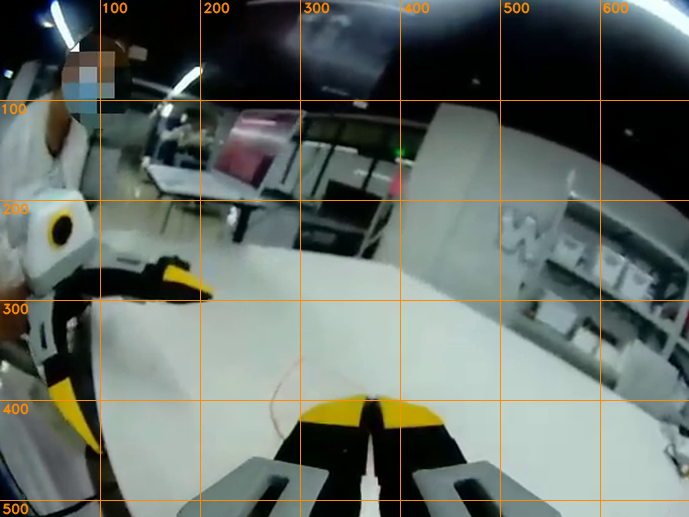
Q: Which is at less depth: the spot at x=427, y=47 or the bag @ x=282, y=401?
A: bag @ x=282, y=401
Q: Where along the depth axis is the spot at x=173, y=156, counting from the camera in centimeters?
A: 307
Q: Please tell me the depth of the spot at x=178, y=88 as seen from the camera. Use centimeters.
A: 303
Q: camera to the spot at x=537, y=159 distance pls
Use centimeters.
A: 164
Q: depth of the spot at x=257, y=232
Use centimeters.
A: 200
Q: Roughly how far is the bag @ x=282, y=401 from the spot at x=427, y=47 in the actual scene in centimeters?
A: 257
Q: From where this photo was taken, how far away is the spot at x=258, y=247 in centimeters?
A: 62
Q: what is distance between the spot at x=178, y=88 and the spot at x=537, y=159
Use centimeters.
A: 495
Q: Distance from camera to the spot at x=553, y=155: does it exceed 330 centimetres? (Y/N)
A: N
